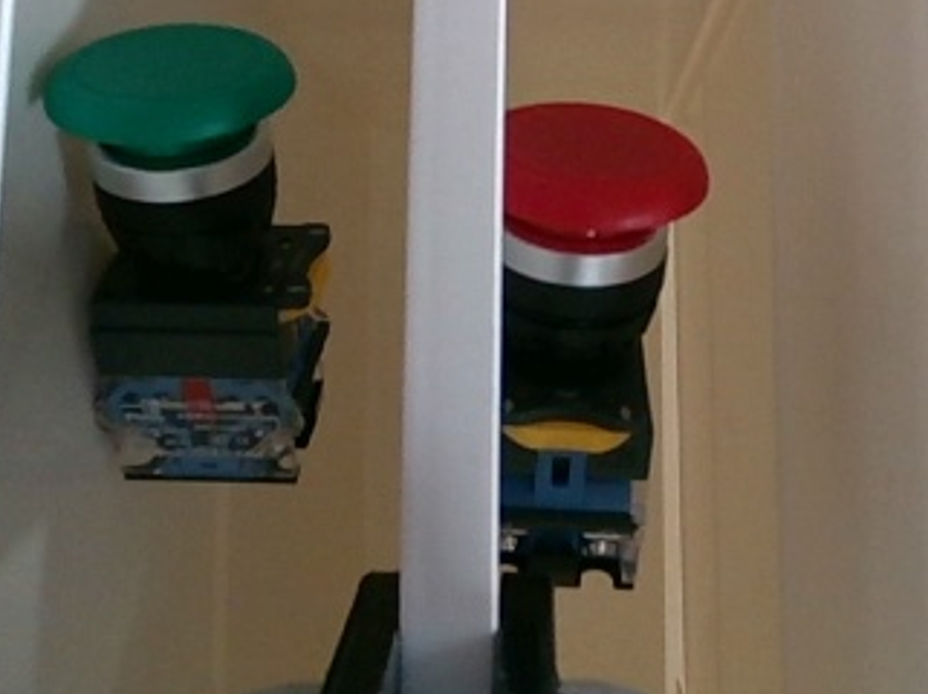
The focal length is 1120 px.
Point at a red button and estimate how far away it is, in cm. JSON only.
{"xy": [596, 174], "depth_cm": 16.8}
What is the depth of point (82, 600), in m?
0.184
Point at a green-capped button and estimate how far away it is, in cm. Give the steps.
Pixel: (166, 93)
Endpoints: (48, 112), (294, 76)
Size in pixels = sqrt((294 - 48)**2 + (112 - 76)**2) = 249 px
Physical size ~ 3.7 cm
Depth = focal length * physical size / size in pixels = 1120 * 3.7 / 249 = 16.6 cm
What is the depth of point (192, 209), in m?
0.178
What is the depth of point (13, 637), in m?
0.154
